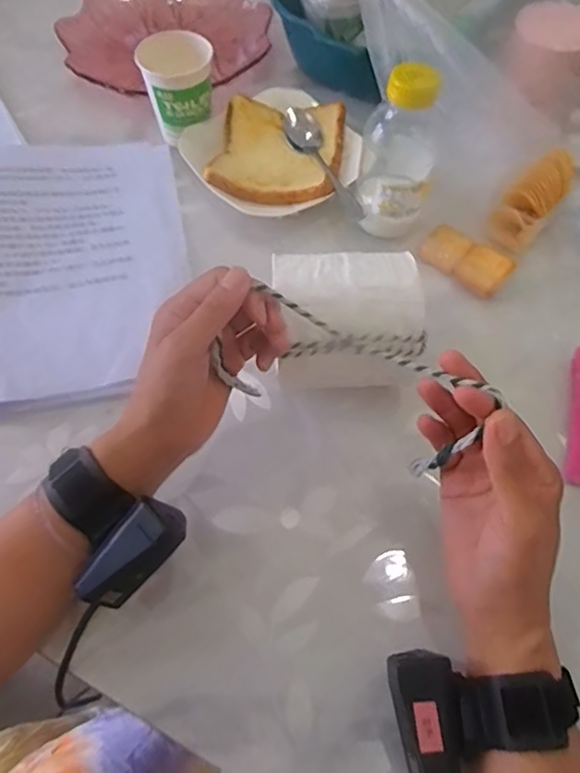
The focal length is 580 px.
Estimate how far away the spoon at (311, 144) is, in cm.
55.7
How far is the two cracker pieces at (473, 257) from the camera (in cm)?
51.2
